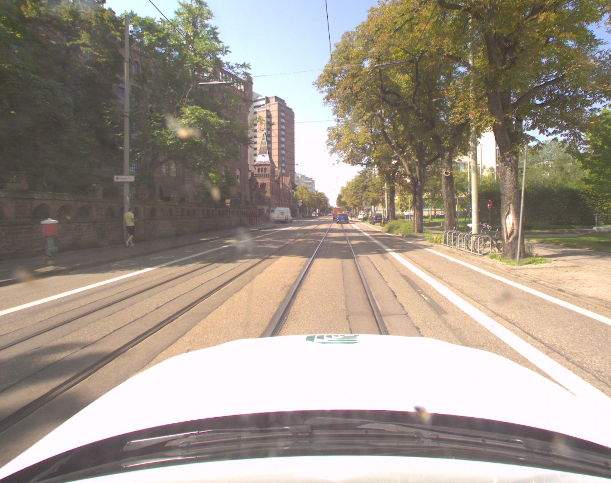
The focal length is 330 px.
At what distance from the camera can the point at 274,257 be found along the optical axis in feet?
38.0

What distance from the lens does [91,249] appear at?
14235 millimetres

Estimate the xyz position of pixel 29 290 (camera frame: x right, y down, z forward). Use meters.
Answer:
(-5.88, 0.99, 7.62)

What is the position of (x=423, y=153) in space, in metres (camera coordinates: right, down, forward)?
(8.00, -5.84, 21.21)

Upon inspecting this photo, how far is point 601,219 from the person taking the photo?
22.3 m

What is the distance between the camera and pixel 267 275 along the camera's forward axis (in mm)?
8239

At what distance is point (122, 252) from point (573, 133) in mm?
16953

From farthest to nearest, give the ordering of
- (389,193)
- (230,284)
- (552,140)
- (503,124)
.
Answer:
1. (389,193)
2. (552,140)
3. (503,124)
4. (230,284)

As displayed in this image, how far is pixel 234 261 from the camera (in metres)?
10.7

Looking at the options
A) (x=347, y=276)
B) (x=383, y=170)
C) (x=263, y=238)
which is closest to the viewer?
(x=347, y=276)

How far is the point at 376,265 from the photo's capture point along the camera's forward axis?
9.37 meters

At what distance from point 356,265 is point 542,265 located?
17.2 ft

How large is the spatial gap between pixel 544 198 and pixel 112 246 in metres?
27.5

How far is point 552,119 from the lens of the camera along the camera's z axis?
382 inches

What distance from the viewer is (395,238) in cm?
1918

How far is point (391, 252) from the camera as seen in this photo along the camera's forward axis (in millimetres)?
12286

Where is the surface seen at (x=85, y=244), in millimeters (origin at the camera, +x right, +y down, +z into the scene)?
(-9002, 76, 14240)

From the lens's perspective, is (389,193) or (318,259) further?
(389,193)

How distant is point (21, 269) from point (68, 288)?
11.3 feet

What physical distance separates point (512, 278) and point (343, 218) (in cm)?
3909

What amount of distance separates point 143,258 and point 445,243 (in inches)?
488

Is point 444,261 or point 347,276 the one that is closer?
point 347,276

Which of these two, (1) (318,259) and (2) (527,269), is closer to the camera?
(2) (527,269)
